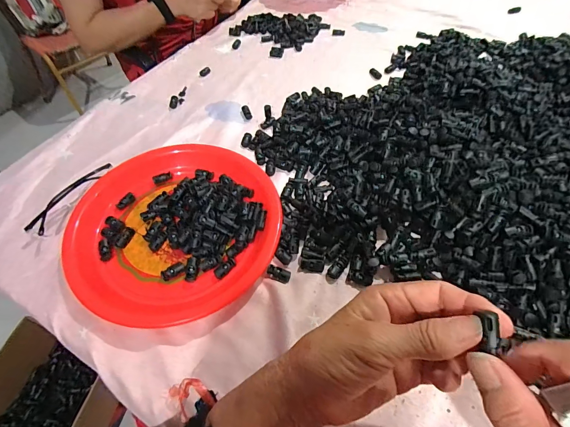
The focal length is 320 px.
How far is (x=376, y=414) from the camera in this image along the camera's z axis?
0.969 ft

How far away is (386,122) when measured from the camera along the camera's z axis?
45.9cm

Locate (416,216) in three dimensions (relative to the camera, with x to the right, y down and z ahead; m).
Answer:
(0.157, 0.003, 0.398)

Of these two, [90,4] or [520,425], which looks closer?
[520,425]

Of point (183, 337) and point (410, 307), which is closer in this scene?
point (410, 307)

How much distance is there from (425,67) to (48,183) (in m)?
0.644

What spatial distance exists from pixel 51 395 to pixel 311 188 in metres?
0.715

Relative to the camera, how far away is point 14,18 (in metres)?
1.128

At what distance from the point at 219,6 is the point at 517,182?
2.322 feet

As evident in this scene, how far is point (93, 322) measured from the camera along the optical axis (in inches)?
13.29

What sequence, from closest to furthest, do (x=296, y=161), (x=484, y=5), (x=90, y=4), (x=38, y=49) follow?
1. (x=296, y=161)
2. (x=90, y=4)
3. (x=484, y=5)
4. (x=38, y=49)

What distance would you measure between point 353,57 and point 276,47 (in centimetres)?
16.3

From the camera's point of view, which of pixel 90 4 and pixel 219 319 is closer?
pixel 219 319

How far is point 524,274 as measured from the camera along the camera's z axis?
0.343 meters

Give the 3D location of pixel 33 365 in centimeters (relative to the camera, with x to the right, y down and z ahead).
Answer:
(-55.4, 33.4, 68.7)

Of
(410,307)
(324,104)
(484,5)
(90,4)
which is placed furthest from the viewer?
(484,5)

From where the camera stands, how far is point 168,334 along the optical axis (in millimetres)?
328

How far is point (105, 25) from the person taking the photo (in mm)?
690

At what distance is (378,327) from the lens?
0.663 ft

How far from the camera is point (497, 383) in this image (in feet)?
0.573

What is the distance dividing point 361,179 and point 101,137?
1.390 feet

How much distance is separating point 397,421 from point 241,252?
0.223 metres

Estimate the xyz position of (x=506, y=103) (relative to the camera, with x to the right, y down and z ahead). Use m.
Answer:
(0.322, -0.161, 0.485)
